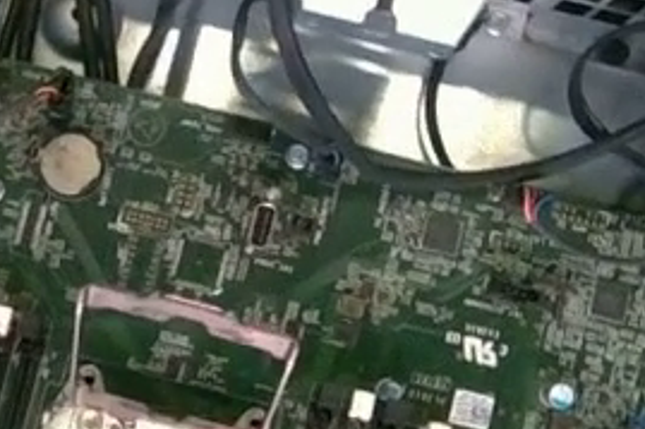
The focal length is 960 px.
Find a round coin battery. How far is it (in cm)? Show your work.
Position in the image: (68, 161)
Edges: (38, 176), (102, 155)
Size in the image = sqrt((102 - 38)^2 + (176 - 155)^2) = 67 px
Real size ≈ 2.2 cm
Distance = focal length * real size / size in the image = 960 * 2.2 / 67 = 31.5 cm
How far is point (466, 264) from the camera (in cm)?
30.9
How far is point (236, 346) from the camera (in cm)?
30.8
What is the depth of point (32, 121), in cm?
31.5
